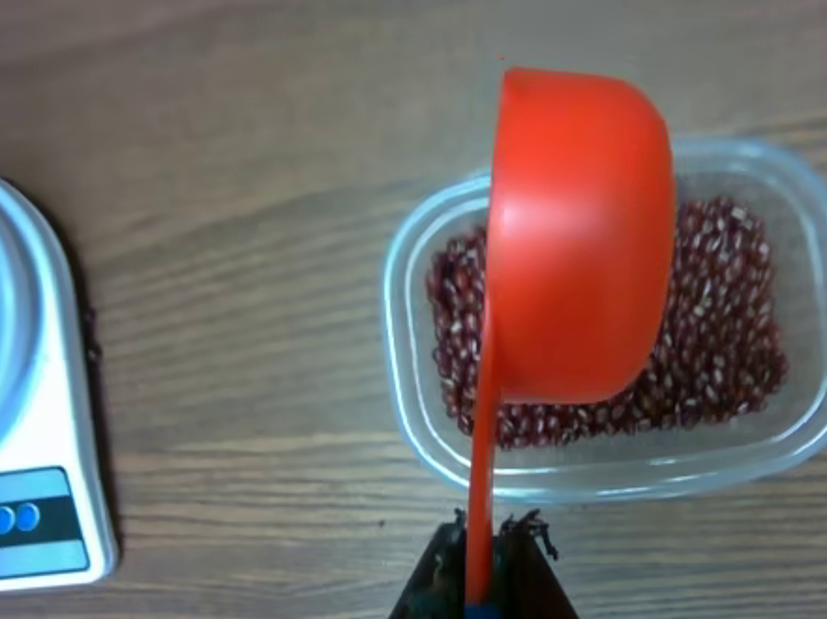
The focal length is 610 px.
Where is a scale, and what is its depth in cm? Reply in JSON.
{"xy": [6, 509], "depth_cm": 30.2}
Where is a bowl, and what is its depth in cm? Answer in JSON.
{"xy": [739, 177], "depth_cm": 21.1}
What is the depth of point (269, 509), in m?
0.30
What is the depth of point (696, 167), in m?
0.21
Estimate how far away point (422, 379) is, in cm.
22.7
